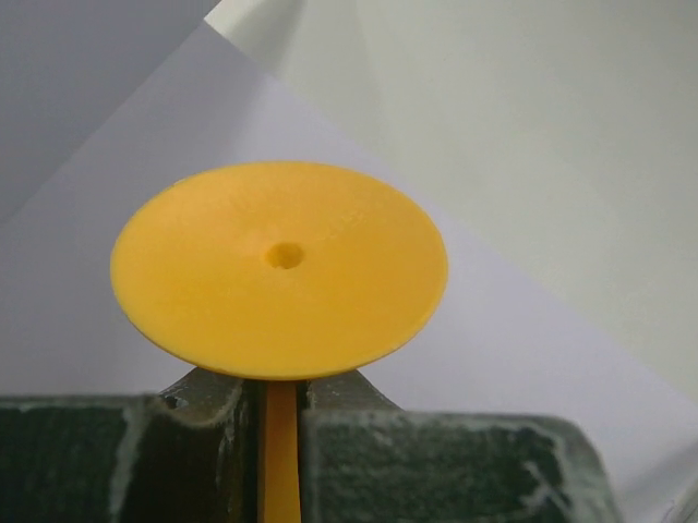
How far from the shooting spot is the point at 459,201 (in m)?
0.838

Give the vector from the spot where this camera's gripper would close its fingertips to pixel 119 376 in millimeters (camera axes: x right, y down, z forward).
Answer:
(-326, 154, 527)

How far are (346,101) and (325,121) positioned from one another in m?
0.124

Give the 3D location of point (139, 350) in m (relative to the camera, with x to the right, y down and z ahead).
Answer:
(-0.317, 0.134, 0.683)

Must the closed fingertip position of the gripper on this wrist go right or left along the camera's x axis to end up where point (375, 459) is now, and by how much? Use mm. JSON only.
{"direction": "right", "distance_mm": 21}

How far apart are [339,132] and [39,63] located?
44.1cm

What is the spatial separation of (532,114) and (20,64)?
82.3cm

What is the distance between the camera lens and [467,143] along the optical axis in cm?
86.3

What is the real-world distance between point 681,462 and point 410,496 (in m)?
0.797

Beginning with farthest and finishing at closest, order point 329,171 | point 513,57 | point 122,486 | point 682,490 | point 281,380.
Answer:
point 513,57
point 682,490
point 329,171
point 281,380
point 122,486

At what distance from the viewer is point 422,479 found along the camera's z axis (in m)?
0.032

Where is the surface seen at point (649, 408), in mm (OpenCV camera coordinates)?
(406, 200, 669)

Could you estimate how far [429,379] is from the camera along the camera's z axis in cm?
67.3

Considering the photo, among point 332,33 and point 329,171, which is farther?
point 332,33

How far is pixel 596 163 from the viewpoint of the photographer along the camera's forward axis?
0.867 metres

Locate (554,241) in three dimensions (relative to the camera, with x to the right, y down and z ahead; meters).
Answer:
(0.348, -0.034, 0.831)

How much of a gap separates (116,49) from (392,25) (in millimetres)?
505

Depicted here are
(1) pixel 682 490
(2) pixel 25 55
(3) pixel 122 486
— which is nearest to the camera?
(3) pixel 122 486

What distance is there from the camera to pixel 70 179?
2.424 feet

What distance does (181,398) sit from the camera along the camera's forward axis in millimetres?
78

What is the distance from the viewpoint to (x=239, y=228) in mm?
110

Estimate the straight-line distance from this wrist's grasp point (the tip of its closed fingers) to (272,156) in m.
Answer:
0.638

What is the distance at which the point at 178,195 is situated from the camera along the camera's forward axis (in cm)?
11.7

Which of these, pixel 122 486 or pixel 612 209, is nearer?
pixel 122 486

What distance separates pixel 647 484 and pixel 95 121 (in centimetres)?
97.1

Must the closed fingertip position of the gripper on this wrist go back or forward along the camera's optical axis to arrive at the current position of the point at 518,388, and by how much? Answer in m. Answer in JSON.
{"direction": "forward", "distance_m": 0.524}

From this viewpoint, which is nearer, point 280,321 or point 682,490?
point 280,321
